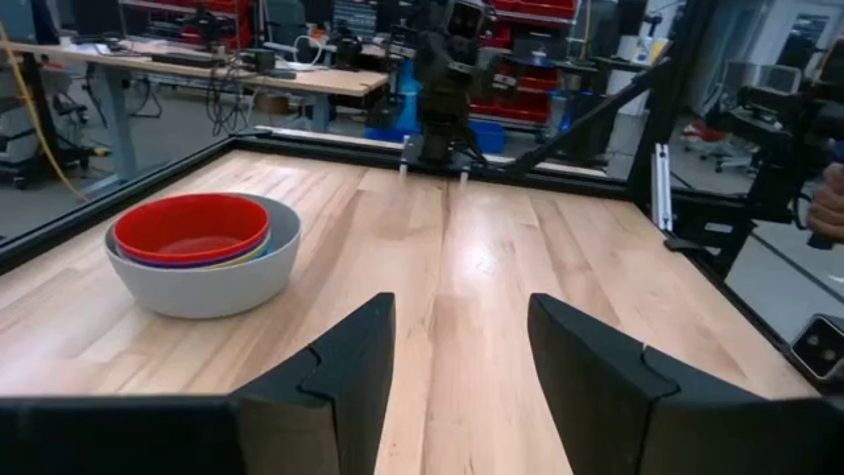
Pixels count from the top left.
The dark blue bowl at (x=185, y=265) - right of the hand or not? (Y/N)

N

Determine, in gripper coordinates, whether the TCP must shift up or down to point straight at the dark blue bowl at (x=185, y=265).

down

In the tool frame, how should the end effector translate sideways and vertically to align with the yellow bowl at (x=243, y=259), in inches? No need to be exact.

left 6 inches and down 3 inches

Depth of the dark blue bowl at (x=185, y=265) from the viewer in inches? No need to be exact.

13 inches

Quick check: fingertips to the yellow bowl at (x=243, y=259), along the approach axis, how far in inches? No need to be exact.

9 inches

